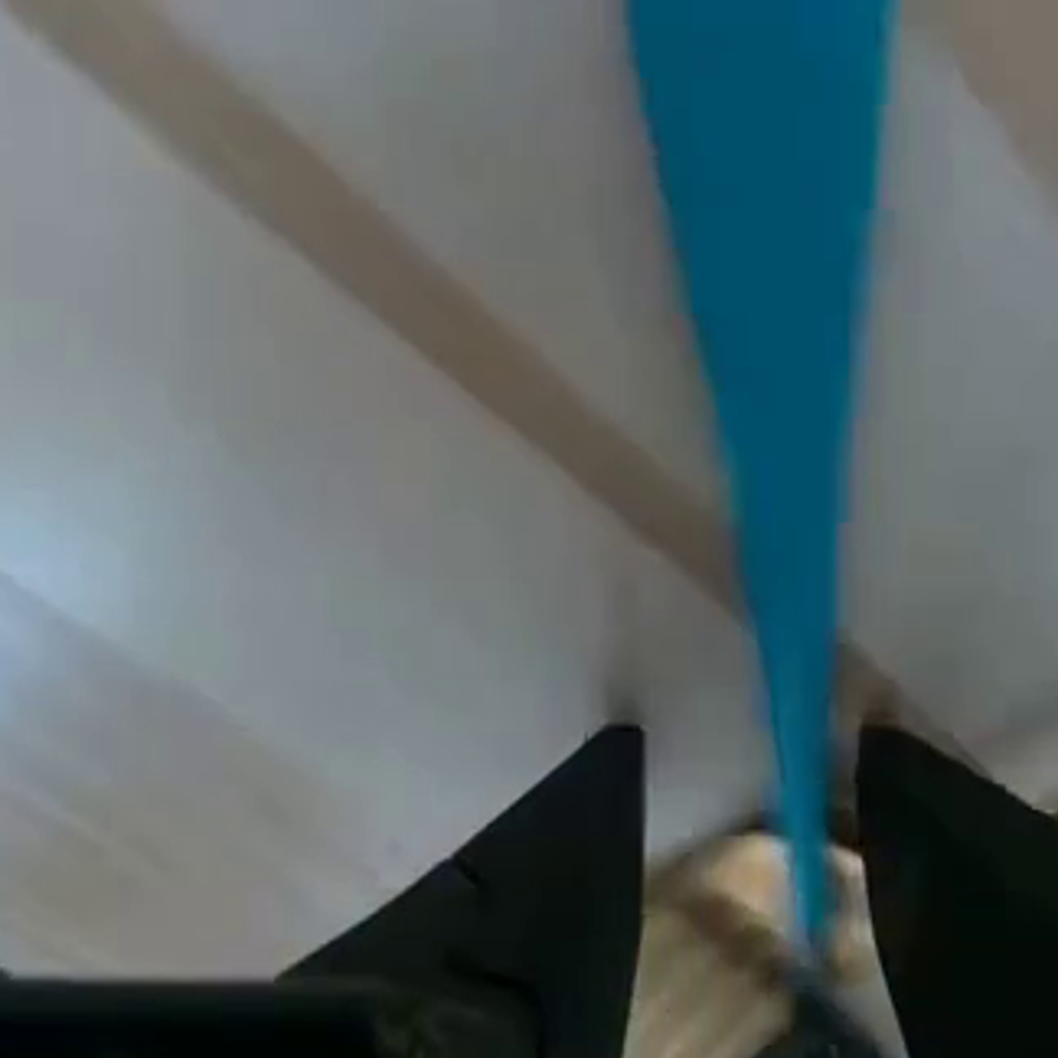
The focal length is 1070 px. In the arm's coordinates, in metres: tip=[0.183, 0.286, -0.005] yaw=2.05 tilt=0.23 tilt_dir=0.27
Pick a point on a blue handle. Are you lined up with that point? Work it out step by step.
Blue handle: pixel (804, 857)
Where the gripper would land: (762, 774)
Offset right in the picture ≈ 0.005 m
Offset up in the picture ≈ -0.009 m
Picture right, in the arm's axes = (cos(yaw), sin(yaw)) = (cos(2.05), sin(2.05)) = (-0.461, 0.887)
Picture up, in the arm's axes = (-sin(yaw), cos(yaw)) = (-0.887, -0.461)
Move = offset right × picture right + offset up × picture up = 0.005 × (-0.461, 0.887) + (-0.009) × (-0.887, -0.461) = (0.006, 0.009) m
Goal = tip + move = (0.183, 0.286) + (0.006, 0.009) = (0.189, 0.295) m
Length of the move = √(0.006² + 0.009²) = 0.011 m
Lined up (within 0.02 m)? 0.011 < 0.02, so yes
